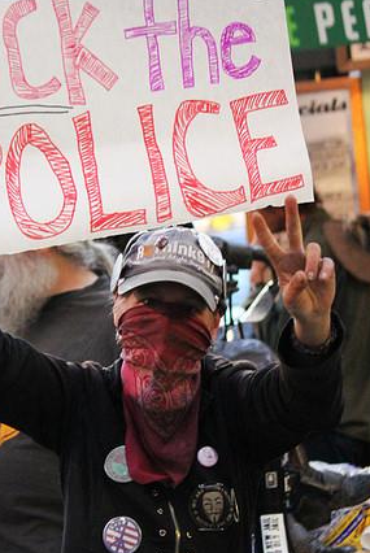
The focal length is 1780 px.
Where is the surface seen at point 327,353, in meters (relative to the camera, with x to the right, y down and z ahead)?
(0.26, 0.14, 3.27)

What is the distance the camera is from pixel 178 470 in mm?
3312

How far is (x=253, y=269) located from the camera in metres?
7.74

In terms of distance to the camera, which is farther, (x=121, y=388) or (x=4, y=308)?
(x=4, y=308)

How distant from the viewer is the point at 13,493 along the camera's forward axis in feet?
14.6

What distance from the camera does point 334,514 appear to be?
5.31m

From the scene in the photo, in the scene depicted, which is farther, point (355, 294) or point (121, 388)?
point (355, 294)

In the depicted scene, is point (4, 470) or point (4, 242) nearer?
point (4, 242)

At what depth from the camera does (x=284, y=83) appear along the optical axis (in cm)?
353

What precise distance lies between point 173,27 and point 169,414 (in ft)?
2.54

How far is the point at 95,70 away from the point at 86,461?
0.77 meters

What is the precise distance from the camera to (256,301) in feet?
20.8

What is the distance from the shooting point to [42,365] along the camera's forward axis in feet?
11.3

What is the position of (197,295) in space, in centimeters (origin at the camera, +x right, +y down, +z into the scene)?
(2, 3, 332)

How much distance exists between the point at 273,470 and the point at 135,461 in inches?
67.3

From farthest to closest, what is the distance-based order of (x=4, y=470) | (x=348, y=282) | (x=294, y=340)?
(x=348, y=282)
(x=4, y=470)
(x=294, y=340)

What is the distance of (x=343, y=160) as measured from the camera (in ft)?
29.0

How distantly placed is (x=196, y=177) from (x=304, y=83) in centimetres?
544

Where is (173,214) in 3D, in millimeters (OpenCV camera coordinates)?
(-23, -121, 3513)

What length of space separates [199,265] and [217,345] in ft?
5.94

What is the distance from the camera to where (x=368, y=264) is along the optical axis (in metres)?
7.87

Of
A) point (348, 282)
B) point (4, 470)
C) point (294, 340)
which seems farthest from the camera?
point (348, 282)

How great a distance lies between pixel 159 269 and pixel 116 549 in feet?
1.72
